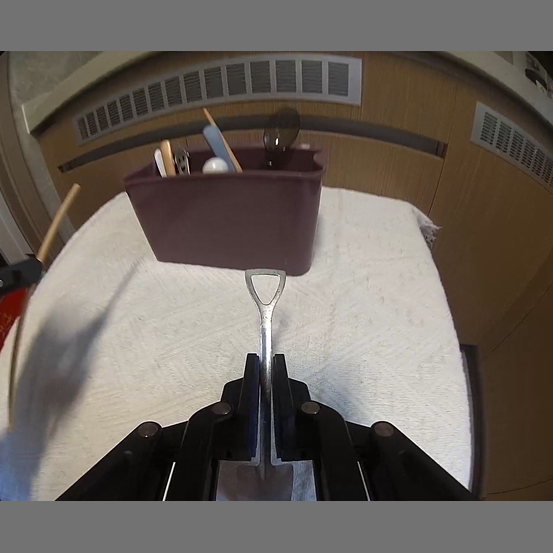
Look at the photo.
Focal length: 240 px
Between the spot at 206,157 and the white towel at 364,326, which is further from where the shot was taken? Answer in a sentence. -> When the white towel at 364,326 and the spot at 206,157 are compared by camera distance, the farther is the spot at 206,157.
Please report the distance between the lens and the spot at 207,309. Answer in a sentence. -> Measured from the camera, the spot at 207,309 is 20.4 centimetres away.
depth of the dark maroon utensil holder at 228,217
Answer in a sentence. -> From the viewpoint of this photo, the dark maroon utensil holder at 228,217 is 19.3 centimetres away.
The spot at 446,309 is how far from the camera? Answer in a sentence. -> The distance from the camera to the spot at 446,309 is 19.7 centimetres.
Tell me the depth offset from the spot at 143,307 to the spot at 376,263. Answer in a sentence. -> Along the optical axis, the spot at 376,263 is offset behind the spot at 143,307 by 3.5 centimetres.
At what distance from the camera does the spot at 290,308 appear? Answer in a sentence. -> The camera sees the spot at 290,308 at a depth of 20.3 centimetres.
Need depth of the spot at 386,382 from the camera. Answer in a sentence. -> The range from the camera to the spot at 386,382 is 15.2 centimetres.
